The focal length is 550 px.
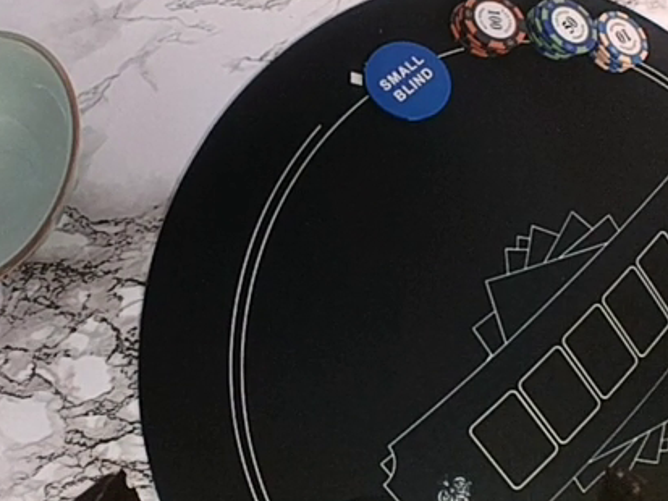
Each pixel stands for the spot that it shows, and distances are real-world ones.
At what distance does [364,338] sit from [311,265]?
0.144 feet

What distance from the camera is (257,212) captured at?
268 mm

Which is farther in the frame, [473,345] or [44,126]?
[473,345]

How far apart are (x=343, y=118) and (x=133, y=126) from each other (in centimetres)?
11.2

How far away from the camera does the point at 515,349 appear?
271 millimetres

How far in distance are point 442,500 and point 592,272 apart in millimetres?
149

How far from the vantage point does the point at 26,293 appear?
0.816 ft

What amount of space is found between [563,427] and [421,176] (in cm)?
15.6

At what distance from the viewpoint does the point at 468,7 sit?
292 mm

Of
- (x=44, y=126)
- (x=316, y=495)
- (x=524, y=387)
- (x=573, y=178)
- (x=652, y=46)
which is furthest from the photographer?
(x=652, y=46)

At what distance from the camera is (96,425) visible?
24.2 centimetres

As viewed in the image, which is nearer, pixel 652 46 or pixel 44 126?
pixel 44 126

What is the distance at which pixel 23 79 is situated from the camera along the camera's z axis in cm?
21.5

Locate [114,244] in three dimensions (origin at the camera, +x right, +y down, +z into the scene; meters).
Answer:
(-0.110, -0.002, 0.259)

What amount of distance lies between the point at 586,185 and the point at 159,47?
0.257 meters

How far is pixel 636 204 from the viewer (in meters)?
0.297

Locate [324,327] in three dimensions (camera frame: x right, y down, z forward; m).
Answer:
(-0.005, 0.037, 0.262)

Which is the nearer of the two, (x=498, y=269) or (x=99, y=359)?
(x=99, y=359)

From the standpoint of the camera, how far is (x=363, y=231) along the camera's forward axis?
27.3cm

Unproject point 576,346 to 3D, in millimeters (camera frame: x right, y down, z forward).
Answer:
(132, 54, 276)

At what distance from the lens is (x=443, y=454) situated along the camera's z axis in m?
0.257

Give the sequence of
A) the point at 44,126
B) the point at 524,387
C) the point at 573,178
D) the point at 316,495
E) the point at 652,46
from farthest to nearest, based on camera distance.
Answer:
the point at 652,46 → the point at 573,178 → the point at 524,387 → the point at 316,495 → the point at 44,126

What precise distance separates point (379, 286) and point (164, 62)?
168 millimetres
